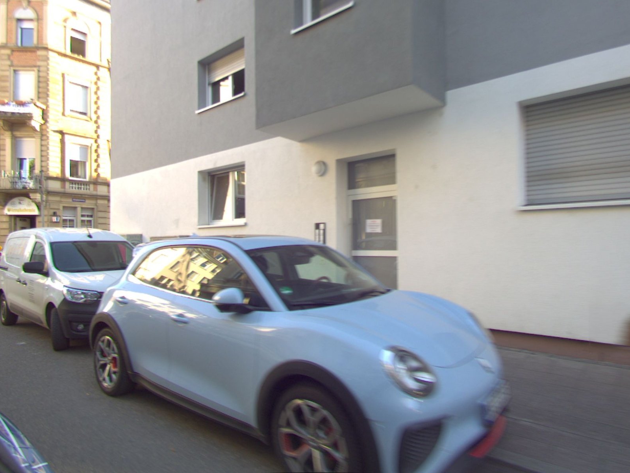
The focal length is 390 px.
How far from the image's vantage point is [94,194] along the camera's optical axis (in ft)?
81.8

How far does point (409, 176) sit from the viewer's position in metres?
5.82

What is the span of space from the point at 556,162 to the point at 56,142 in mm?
26471

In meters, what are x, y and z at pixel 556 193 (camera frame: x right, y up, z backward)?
(3.00, 0.52, -4.85)

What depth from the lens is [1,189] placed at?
2263cm

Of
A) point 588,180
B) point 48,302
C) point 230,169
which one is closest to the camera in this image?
point 588,180

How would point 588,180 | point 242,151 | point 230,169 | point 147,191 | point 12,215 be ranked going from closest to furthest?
point 588,180
point 242,151
point 230,169
point 147,191
point 12,215

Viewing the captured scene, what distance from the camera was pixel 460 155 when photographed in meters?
5.35

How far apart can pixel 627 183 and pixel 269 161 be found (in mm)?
5694

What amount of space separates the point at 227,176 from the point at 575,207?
23.3ft

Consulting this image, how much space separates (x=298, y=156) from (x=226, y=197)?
272 centimetres

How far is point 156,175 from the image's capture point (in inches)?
425

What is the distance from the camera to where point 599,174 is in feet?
15.0

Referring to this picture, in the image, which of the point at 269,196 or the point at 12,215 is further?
the point at 12,215

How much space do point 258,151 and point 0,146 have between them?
75.3ft

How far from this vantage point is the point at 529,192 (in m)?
5.02

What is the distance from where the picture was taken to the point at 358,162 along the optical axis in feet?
22.8

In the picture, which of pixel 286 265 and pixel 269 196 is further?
pixel 269 196

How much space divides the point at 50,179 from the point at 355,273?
83.5ft

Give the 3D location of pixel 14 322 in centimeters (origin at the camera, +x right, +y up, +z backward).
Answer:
(-571, -159, -754)

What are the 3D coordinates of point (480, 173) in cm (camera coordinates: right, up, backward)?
(219, 81, -515)

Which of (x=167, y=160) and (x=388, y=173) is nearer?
(x=388, y=173)

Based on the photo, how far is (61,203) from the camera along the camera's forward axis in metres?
23.6
